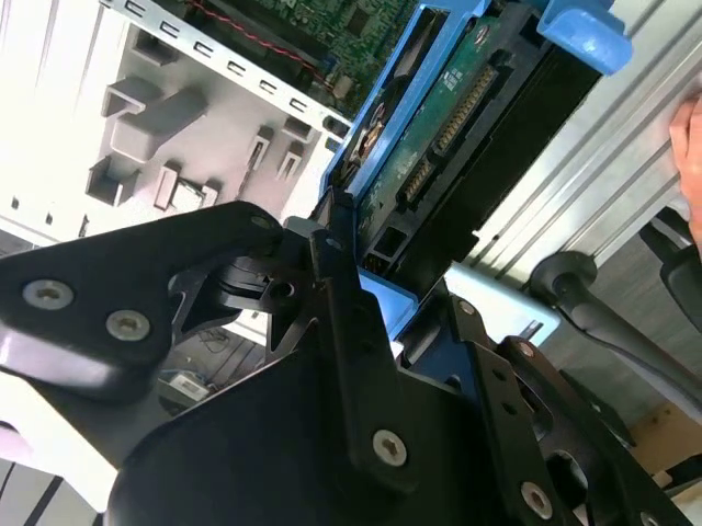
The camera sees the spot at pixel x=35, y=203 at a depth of fifty-two centimetres.
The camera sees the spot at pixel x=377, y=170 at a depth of fifteen centimetres.
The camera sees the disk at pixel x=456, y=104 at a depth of eleven centimetres.
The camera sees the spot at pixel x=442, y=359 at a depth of eleven centimetres.
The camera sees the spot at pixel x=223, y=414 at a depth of six centimetres.
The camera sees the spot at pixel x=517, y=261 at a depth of fifty-five centimetres.
